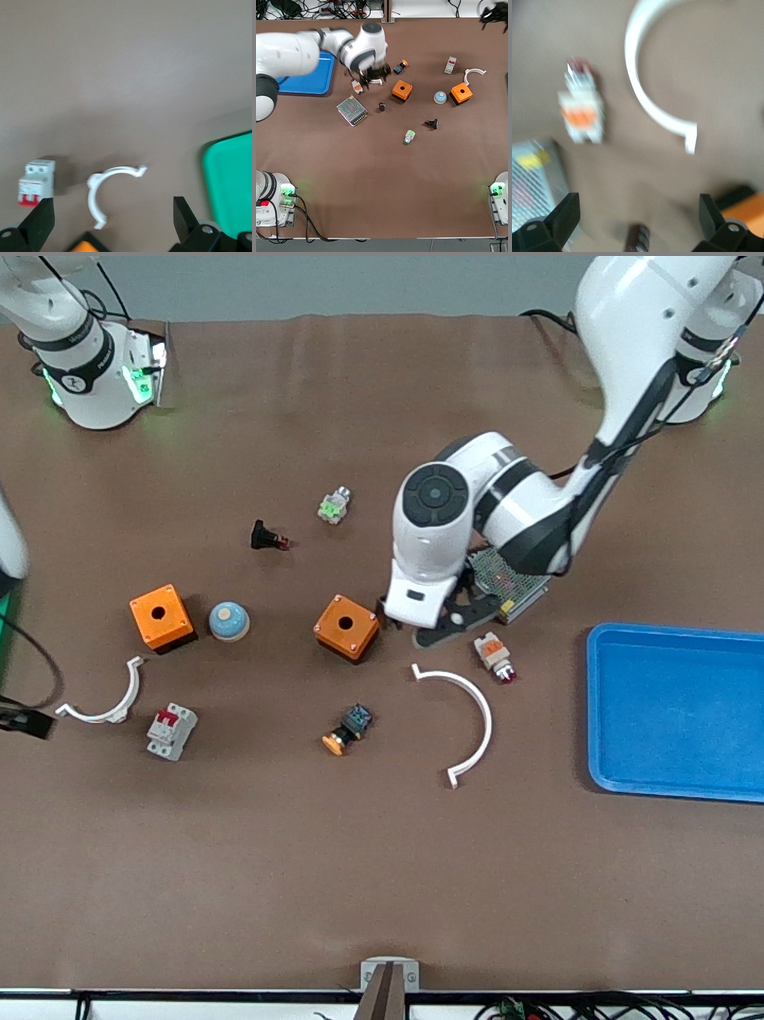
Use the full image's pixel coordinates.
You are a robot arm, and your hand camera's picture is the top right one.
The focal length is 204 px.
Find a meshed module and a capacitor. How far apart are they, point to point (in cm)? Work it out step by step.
Meshed module: pixel (519, 183), depth: about 21.6 cm
Capacitor: pixel (638, 239), depth: about 22.4 cm
Difference across the image: about 14.2 cm
Depth difference = 22.4 - 21.6 = 0.8 cm
Straight-line distance = sqrt(difference across the image^2 + depth difference^2) = sqrt(14.2^2 + 0.8^2) = 14.2 cm
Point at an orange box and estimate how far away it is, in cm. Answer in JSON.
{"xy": [755, 215], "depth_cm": 18.6}
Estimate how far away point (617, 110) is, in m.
0.234
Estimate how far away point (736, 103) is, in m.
0.226
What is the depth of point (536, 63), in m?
0.232
